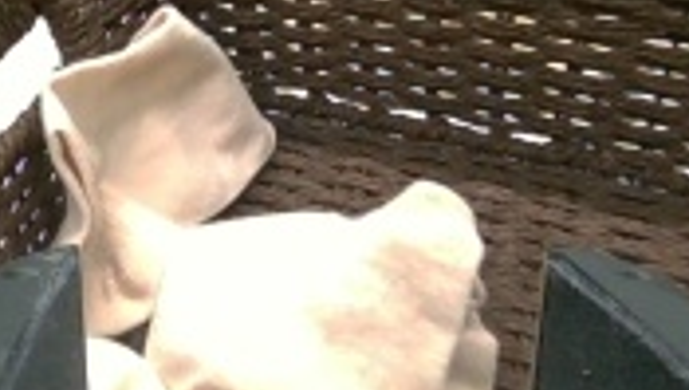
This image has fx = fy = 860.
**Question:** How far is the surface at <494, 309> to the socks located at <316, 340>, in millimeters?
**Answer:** about 89 millimeters

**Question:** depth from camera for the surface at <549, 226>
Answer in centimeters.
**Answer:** about 31.4 centimeters

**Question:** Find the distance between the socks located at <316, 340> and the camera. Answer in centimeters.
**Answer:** about 21.5 centimeters

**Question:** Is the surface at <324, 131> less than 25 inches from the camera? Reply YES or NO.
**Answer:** YES

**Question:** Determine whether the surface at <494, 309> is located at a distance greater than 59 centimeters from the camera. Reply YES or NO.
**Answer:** NO

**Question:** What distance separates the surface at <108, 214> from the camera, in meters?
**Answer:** about 0.276 meters

